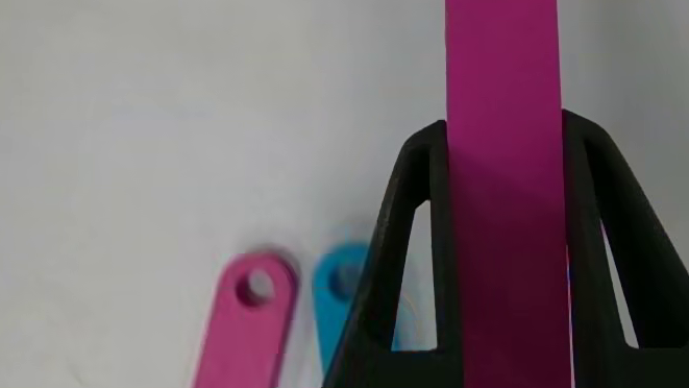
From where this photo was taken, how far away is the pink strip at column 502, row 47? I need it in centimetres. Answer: Somewhere near 11.7 cm.
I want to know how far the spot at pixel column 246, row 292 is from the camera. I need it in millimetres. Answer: Estimated at 172 mm.
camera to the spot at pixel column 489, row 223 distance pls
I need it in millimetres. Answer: I'd estimate 118 mm.
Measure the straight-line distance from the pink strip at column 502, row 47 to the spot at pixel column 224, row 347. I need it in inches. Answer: Looks like 3.9 in.
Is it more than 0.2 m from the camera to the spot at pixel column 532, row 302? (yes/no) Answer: no
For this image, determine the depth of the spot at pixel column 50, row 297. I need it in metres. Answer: The camera is 0.182 m from the spot at pixel column 50, row 297.
